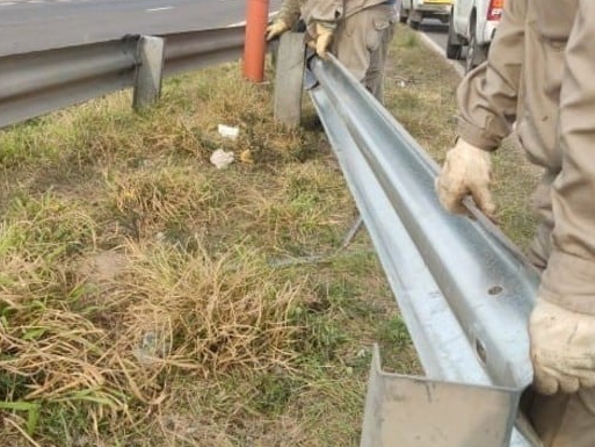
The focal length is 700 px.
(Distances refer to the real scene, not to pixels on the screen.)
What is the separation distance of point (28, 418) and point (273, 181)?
8.21ft

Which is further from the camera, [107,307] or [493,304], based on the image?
[107,307]

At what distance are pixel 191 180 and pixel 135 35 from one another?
1842mm

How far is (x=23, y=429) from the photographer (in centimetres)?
198

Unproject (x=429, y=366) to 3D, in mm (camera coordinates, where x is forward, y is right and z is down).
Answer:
(1475, 271, 295)

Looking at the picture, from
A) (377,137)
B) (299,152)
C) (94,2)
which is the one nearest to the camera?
(377,137)

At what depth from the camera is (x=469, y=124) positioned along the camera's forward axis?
1.93 metres

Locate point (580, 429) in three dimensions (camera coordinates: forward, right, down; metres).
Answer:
(1.45, 0.56, 0.41)

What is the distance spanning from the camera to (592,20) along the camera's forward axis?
1183 mm

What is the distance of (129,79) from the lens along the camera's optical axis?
5.04 meters

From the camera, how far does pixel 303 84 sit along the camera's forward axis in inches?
206

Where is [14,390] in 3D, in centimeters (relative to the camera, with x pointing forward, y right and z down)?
(207, -85, 50)

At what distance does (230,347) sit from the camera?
7.86 ft

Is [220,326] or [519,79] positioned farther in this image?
[220,326]

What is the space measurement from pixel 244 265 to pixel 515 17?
138 cm

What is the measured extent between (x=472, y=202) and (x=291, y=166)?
276 centimetres

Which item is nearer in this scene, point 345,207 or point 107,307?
point 107,307

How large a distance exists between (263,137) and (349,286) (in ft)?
6.71

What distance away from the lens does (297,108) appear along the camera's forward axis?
5232mm

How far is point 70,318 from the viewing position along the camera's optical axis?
7.63 ft

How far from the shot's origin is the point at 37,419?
201 centimetres

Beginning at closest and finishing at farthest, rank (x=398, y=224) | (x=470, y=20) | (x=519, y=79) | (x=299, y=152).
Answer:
(x=519, y=79) → (x=398, y=224) → (x=299, y=152) → (x=470, y=20)

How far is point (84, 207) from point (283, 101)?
7.19 feet
